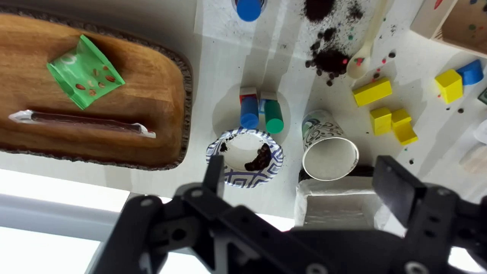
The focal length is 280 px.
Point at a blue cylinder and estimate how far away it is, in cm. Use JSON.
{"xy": [249, 107], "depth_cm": 44.2}
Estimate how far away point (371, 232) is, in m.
0.096
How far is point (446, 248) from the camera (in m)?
0.079
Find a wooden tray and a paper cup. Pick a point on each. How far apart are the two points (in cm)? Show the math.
Wooden tray: at (151, 102), depth ≈ 49.9 cm
Paper cup: at (330, 157), depth ≈ 46.8 cm
Offset in the image plane ≈ 32.6 cm
Depth offset = 49.9 - 46.8 = 3.1 cm
Straight-line distance = √(offset in the image plane² + depth offset²) = √(32.6² + 3.1²) = 32.7 cm
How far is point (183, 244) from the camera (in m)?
0.115
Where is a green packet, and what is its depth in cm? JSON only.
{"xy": [83, 71], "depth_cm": 44.5}
